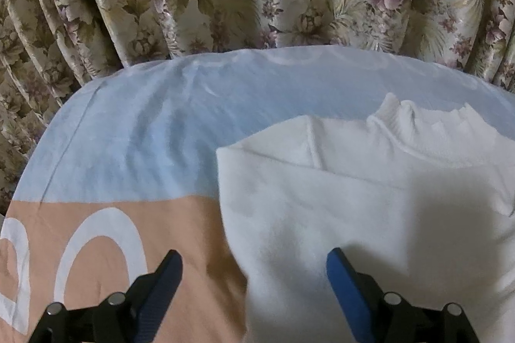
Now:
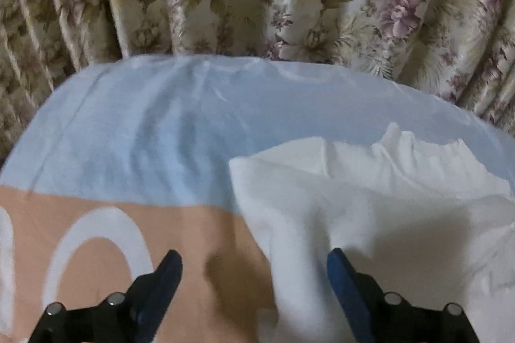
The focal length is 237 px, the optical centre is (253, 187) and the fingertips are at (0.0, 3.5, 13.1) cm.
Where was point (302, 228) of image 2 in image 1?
[291, 214]
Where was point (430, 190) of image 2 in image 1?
[433, 157]
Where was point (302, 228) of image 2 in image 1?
[290, 214]
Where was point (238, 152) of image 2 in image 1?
[225, 141]
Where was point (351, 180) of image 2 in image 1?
[343, 155]
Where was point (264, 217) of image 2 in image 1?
[249, 205]
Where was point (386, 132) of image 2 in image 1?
[382, 103]
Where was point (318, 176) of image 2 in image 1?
[304, 159]
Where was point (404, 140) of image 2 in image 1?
[403, 110]
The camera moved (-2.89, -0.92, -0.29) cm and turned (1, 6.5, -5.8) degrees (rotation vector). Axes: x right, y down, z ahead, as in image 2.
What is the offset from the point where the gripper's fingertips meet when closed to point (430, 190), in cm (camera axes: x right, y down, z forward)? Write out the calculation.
In image 1: (433, 157)
Lens distortion: significant, but it mostly cancels in the depth
Corrected for the turn = (433, 157) rotated by (-1, -6.5, 5.8) degrees = (395, 179)
Shift in x = 395 - 430 = -35 px
Pixels from centre = 395 - 253 = 142 px
Depth = (focal length * move right - pixels from centre * move ahead) / shift = (237 * (-2.89) - 142 * (-0.29)) / (-35) = (-684.93 - (-41.18)) / (-35) = -643.75 / (-35) = 18.4 cm
Right of the camera ≈ 17.3 cm
Down from the camera ≈ 0.2 cm
Offset = (right, down, depth) - fingertips = (17.3, 0.2, 18.4) - (0.0, 3.5, 13.1) = (17.3, -3.3, 5.3) cm
Between the fingers? no
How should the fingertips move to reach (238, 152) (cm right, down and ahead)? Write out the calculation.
In image 1: (225, 141)
Lens distortion: small
Corrected for the turn = (225, 141) rotated by (-1, -6.5, 5.8) degrees = (202, 140)
Shift in x = 202 - 238 = -36 px
Pixels from centre = 202 - 253 = -51 px
Depth = (focal length * move right - pixels from centre * move ahead) / shift = (237 * (-2.89) - (-51) * (-0.29)) / (-36) = (-684.93 - 14.79) / (-36) = -699.72 / (-36) = 19.4 cm
Right of the camera = (x - centre x) * depth / focal length = (238 - 253) * 19.4 / 237 = -1.2 cm
Down from the camera = (y - centre y) * depth / focal length = (152 - 187) * 19.4 / 237 = -2.9 cm
Offset = (right, down, depth) - fingertips = (-1.2, -2.9, 19.4) - (0.0, 3.5, 13.1) = (-1.2, -6.4, 6.3) cm
Between the fingers? no
